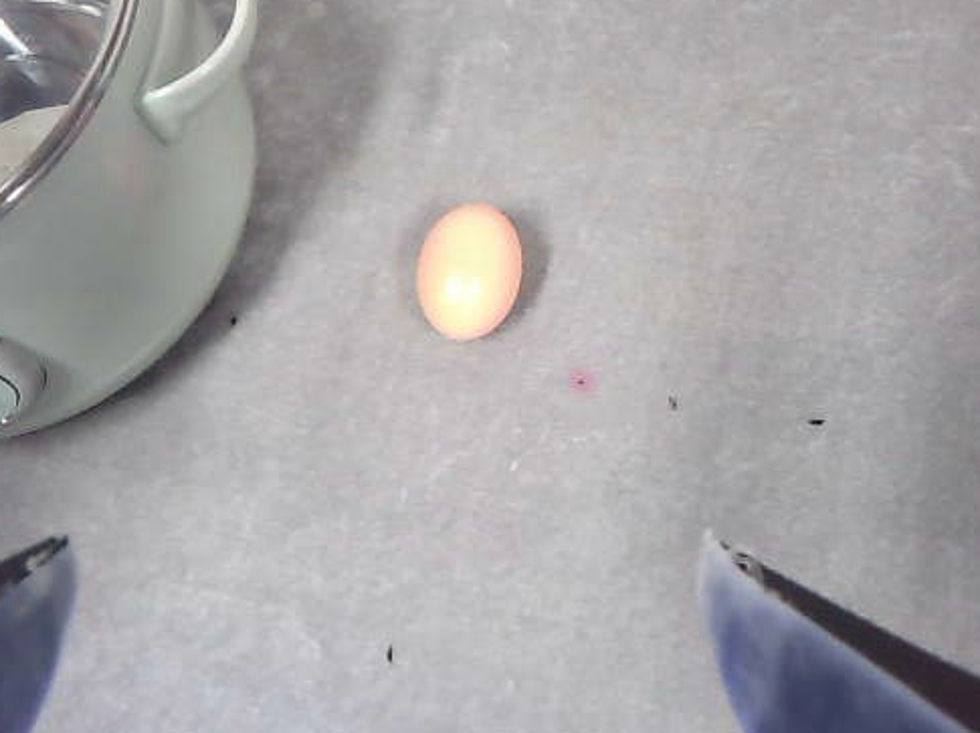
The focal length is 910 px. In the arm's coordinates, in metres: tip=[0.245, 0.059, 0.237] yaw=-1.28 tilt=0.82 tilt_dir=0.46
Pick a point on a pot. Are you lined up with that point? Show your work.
Pot: at (3, 118)
Going straight down, the gripper lands at: (508, 709)
Error right in the picture ≈ -0.235 m
Error up in the picture ≈ 0.272 m
Picture right, in the arm's axes = (cos(yaw), sin(yaw)) = (cos(-1.28), sin(-1.28)) = (0.287, -0.958)
Picture up, in the arm's axes = (-sin(yaw), cos(yaw)) = (0.958, 0.287)
Move = error right * picture right + error up * picture up = -0.235 * (0.287, -0.958) + 0.272 * (0.958, 0.287) = (0.193, 0.303) m
Target = tip + move = (0.245, 0.059) + (0.193, 0.303) = (0.438, 0.362) m
Distance to move = sqrt(0.193^2 + 0.303^2) = 0.359 m
Lined up (within 0.02 m)? 0.359 >= 0.02, so no
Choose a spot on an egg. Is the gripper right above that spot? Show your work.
Egg: at (469, 257)
Going straight down, the gripper lands at: (508, 709)
Error right in the picture ≈ -0.007 m
Error up in the picture ≈ 0.166 m
Picture right, in the arm's axes = (cos(yaw), sin(yaw)) = (cos(-1.28), sin(-1.28)) = (0.287, -0.958)
Picture up, in the arm's axes = (-sin(yaw), cos(yaw)) = (0.958, 0.287)
Move = error right * picture right + error up * picture up = -0.007 * (0.287, -0.958) + 0.166 * (0.958, 0.287) = (0.157, 0.054) m
Target = tip + move = (0.245, 0.059) + (0.157, 0.054) = (0.402, 0.113) m
Distance to move = sqrt(0.157^2 + 0.054^2) = 0.166 m
Lined up (within 0.02 m)? 0.166 >= 0.02, so no
